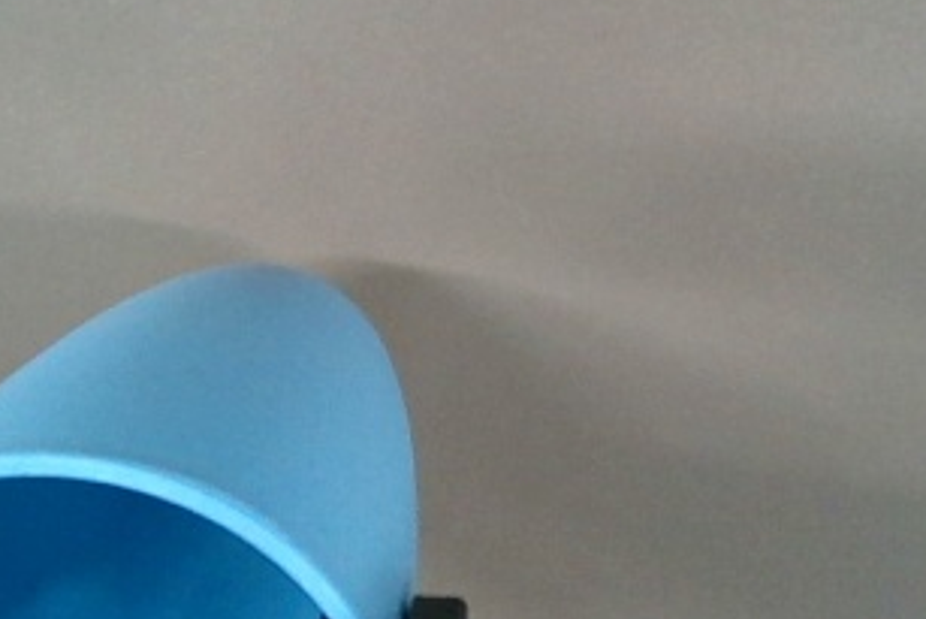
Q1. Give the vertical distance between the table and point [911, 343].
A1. 0 inches

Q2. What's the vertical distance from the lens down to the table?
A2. 10 inches

